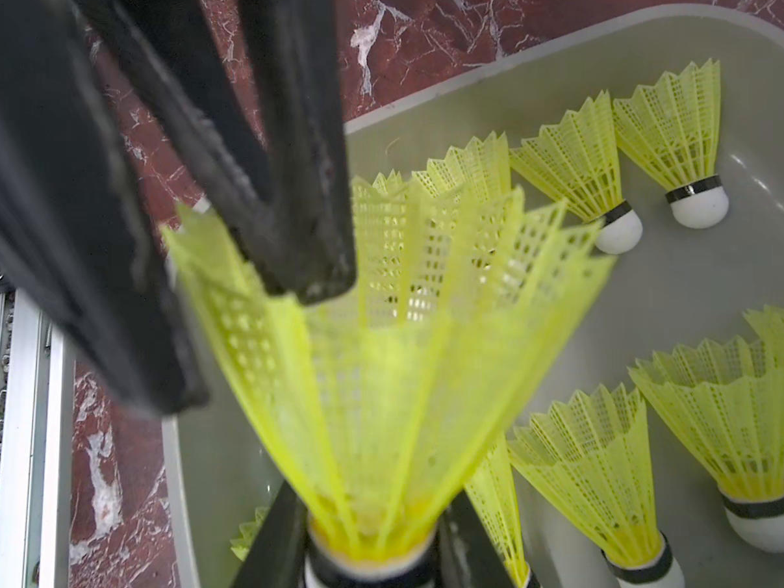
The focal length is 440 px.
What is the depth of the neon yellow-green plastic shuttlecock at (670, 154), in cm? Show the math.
True size: about 7.4 cm
Edges: (665, 72), (674, 216)
Apparent size = sqrt((674 - 665)^2 + (216 - 72)^2) = 144 px
Depth = focal length * true size / apparent size = 440 * 7.4 / 144 = 22.6 cm
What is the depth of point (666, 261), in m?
0.248
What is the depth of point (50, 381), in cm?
28.5
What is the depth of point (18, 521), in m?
0.256
